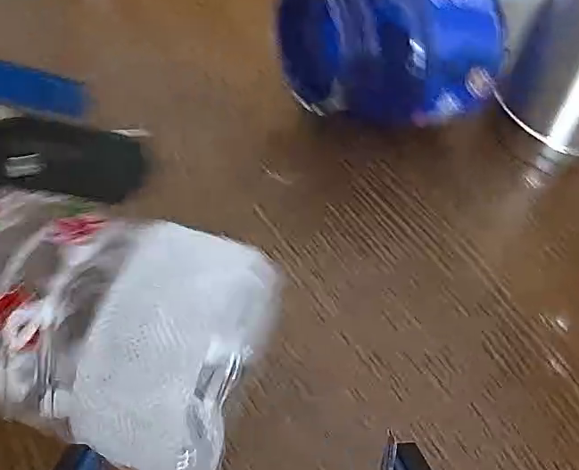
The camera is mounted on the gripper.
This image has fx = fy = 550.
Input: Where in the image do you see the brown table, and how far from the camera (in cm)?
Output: <566, 415>, 17 centimetres
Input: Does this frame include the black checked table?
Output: No
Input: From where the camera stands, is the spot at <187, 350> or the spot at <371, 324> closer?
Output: The spot at <187, 350>
